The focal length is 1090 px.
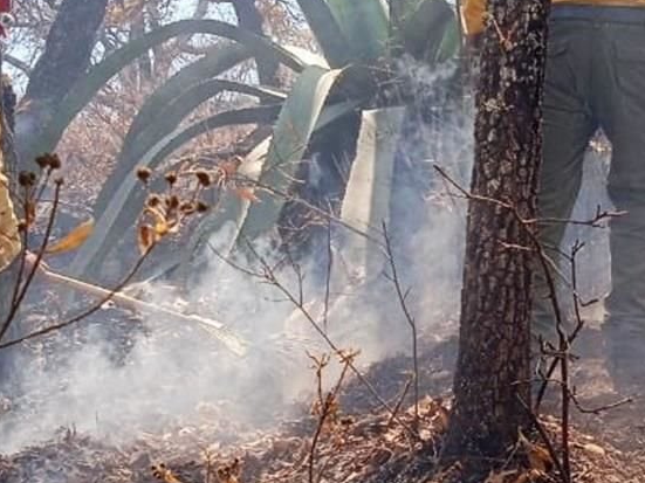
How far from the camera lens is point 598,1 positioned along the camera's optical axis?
370 cm

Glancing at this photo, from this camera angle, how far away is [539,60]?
2.53 metres

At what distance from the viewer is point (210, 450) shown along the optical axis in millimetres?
3440

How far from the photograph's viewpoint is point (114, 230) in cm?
547

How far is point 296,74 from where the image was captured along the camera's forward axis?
20.5 ft

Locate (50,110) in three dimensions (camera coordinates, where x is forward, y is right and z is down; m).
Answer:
(6.75, -1.65, -0.80)

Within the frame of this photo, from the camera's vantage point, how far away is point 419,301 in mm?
4808

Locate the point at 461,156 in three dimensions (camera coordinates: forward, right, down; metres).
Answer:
(5.03, 0.65, -0.40)

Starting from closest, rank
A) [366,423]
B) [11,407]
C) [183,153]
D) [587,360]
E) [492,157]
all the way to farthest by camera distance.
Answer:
[492,157], [366,423], [587,360], [11,407], [183,153]

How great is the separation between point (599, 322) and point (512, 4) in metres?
2.00

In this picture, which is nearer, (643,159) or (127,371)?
(643,159)

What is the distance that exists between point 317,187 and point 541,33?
3051 mm

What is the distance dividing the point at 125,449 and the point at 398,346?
129 cm

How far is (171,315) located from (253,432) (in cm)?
76

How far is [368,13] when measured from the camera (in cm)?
612

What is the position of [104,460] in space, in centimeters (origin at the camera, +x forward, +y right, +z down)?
(347, -67, 68)

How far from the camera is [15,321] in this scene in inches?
193

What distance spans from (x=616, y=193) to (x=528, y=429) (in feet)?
5.08

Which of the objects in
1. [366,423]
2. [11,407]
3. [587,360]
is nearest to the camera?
[366,423]

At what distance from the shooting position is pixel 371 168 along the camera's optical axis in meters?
4.76

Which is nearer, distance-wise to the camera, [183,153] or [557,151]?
[557,151]

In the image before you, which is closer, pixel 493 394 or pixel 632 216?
pixel 493 394

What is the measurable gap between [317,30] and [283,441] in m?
3.37
